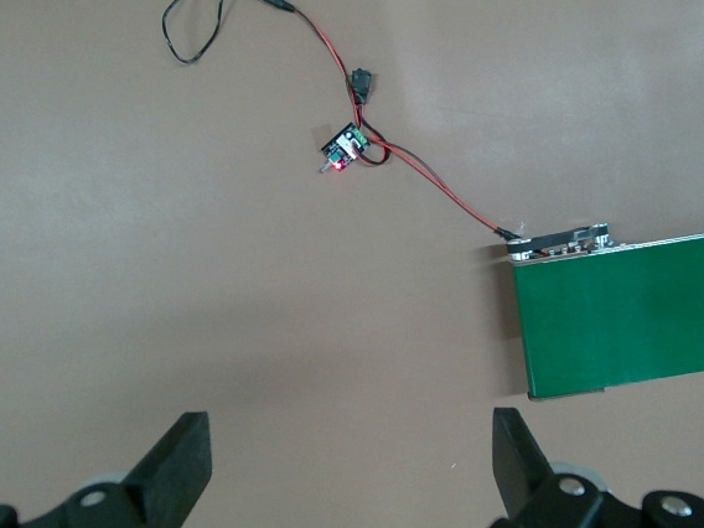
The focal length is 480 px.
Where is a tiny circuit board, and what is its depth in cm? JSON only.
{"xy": [348, 141], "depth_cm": 56.0}
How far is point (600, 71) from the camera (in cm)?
56.3
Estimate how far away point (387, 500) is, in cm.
60.6
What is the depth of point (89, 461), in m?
0.60
